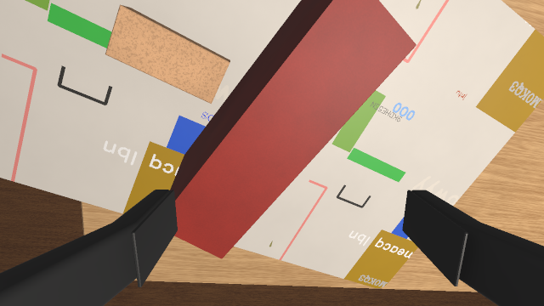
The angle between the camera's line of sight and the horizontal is 65°.
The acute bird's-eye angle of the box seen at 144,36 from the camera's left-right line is 28°.
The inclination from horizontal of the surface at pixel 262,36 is 0°.
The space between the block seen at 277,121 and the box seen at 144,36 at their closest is 0.010 m.
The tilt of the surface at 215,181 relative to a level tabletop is 0°.
